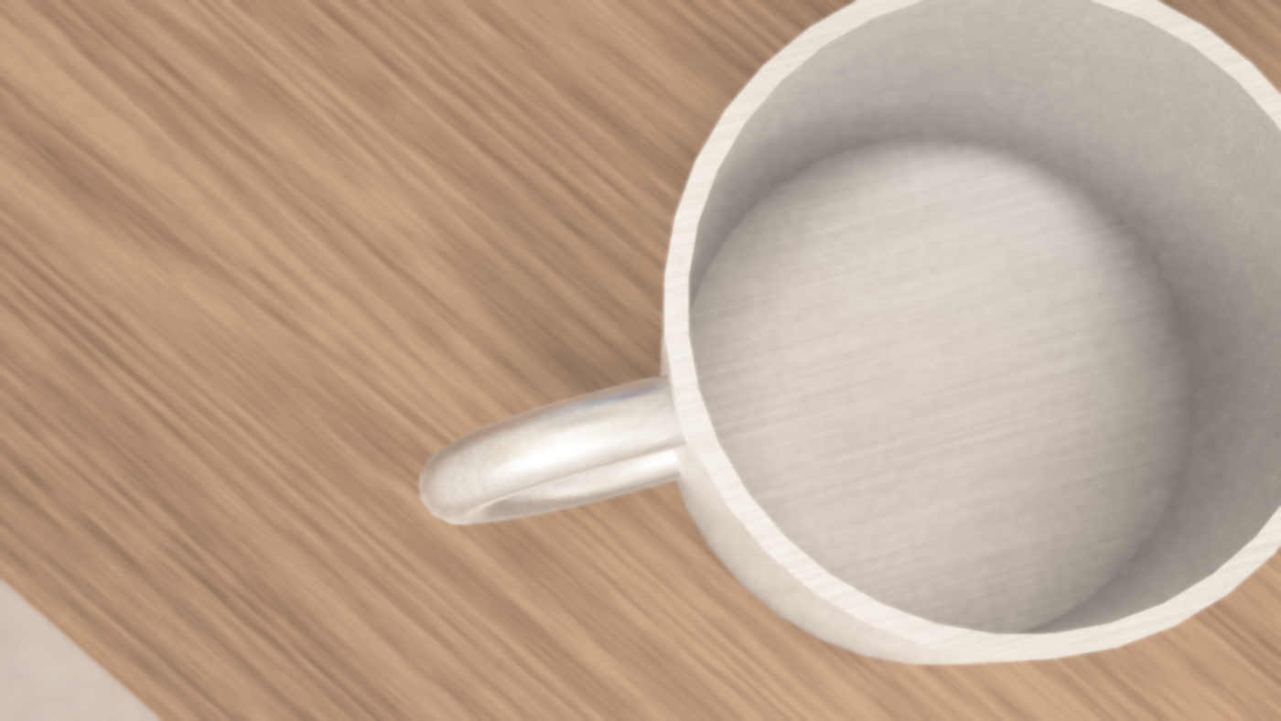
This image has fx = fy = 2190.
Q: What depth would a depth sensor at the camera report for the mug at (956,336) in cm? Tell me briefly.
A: Estimated at 35.3 cm.
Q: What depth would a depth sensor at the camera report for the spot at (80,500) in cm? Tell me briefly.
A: Estimated at 35.4 cm.
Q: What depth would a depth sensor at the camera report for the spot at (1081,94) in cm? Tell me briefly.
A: Estimated at 31.9 cm.
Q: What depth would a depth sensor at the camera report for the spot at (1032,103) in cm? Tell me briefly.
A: Estimated at 33.1 cm.
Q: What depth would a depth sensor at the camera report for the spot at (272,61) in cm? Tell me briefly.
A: Estimated at 36.4 cm.
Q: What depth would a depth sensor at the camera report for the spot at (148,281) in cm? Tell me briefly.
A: Estimated at 35.9 cm.
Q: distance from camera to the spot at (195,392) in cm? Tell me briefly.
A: It's roughly 35.6 cm from the lens.
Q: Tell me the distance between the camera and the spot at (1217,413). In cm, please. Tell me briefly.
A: Approximately 33.4 cm.
